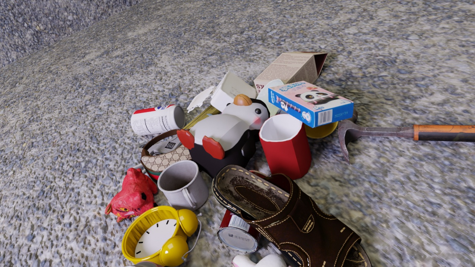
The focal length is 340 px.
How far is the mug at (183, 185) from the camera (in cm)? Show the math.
Edge pixels: (173, 163), (195, 210)
Real size ≈ 10.1 cm
Apparent size = √((195 − 173)² + (210 − 163)²) = 52 px
Depth = focal length × real size / apparent size = 340 × 10.1 / 52 = 66.0 cm
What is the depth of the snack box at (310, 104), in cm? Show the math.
Edge pixels: (269, 88), (345, 119)
Real size ≈ 15.5 cm
Apparent size = √((345 − 269)² + (119 − 88)²) = 82 px
Depth = focal length × real size / apparent size = 340 × 15.5 / 82 = 64.3 cm
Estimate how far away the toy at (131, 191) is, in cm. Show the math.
Edge pixels: (145, 174), (118, 222)
Real size ≈ 11.5 cm
Apparent size = √((145 − 118)² + (222 − 174)²) = 55 px
Depth = focal length × real size / apparent size = 340 × 11.5 / 55 = 71.1 cm
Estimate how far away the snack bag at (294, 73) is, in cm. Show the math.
Edge pixels: (254, 79), (322, 67)
Real size ≈ 18.0 cm
Apparent size = √((322 − 254)² + (79 − 67)²) = 69 px
Depth = focal length × real size / apparent size = 340 × 18.0 / 69 = 88.7 cm
